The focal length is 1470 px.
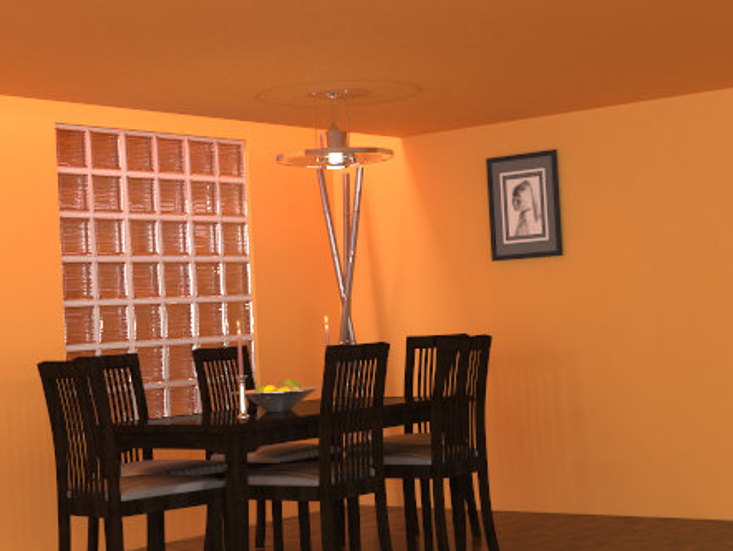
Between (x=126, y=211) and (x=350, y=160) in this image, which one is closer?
(x=350, y=160)

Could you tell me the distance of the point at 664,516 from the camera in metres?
6.00

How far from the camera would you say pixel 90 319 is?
5912 mm

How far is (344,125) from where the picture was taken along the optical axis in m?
6.31

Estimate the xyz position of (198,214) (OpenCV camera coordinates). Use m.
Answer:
(-0.73, -0.26, 6.40)

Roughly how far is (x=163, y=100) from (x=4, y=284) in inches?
36.8

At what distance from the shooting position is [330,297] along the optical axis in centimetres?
704

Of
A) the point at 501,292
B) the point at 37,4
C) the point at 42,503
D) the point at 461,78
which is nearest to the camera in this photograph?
the point at 37,4

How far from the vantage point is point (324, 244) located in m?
7.03

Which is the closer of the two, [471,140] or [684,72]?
[684,72]

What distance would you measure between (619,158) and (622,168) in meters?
0.05

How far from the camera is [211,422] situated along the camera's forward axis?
4678 mm

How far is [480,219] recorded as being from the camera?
259 inches

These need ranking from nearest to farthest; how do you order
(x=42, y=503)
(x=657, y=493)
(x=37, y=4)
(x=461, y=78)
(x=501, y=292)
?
1. (x=37, y=4)
2. (x=461, y=78)
3. (x=42, y=503)
4. (x=657, y=493)
5. (x=501, y=292)

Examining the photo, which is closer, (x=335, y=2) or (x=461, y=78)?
(x=335, y=2)

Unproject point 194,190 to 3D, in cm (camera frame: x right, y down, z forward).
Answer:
(-74, -37, 640)

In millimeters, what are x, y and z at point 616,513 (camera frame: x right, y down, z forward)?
(1048, 999, 6144)

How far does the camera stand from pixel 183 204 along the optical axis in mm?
6346

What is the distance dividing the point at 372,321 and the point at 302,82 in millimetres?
2038

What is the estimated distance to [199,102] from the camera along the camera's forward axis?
548 cm

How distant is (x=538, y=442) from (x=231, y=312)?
4.81ft

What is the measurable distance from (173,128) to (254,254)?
71cm

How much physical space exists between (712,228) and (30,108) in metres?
2.72
